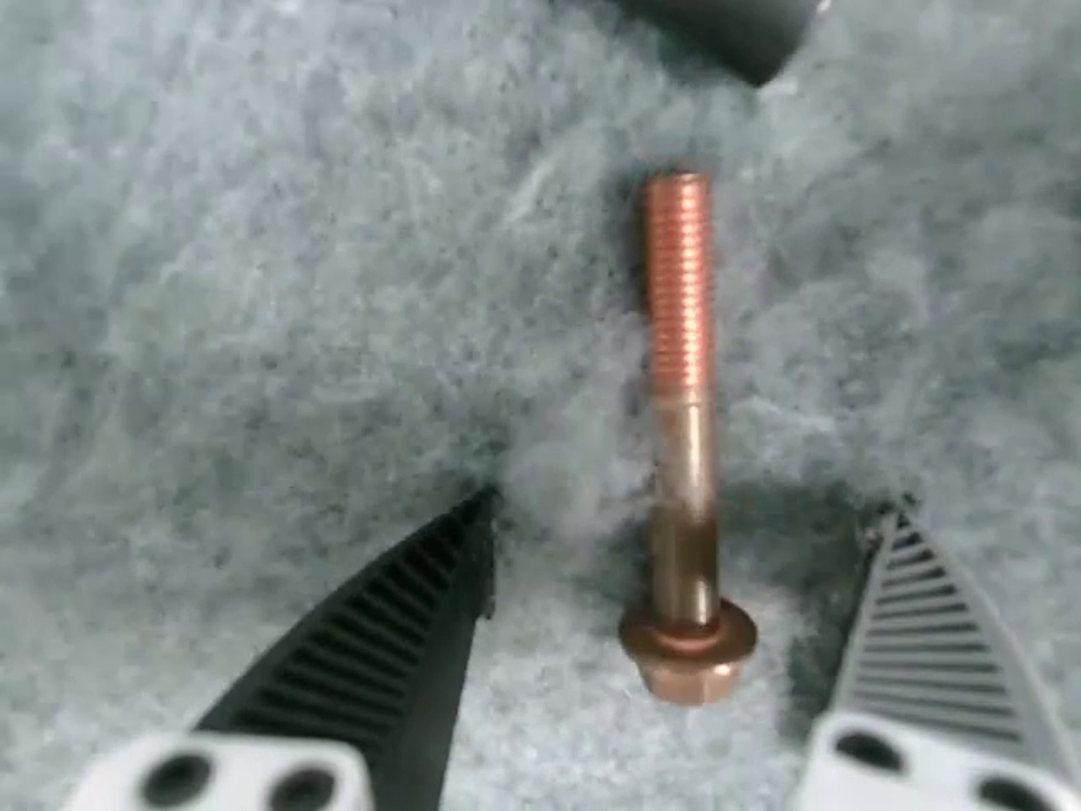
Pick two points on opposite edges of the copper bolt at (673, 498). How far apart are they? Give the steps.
Real size ≈ 6.7 cm
Edge pixels: (645, 225), (695, 704)
Apparent size = √((695 − 645)² + (704 − 225)²) = 482 px
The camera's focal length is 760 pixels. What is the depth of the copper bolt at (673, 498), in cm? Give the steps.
Depth = focal length × real size ÷ apparent size = 760 × 6.7 ÷ 482 = 10.6 cm
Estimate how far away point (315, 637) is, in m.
0.093
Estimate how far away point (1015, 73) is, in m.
0.092
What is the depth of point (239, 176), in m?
0.101
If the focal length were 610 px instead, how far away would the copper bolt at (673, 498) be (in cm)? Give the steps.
Depth = focal length × real size ÷ apparent size = 610 × 6.7 ÷ 482 = 8.5 cm
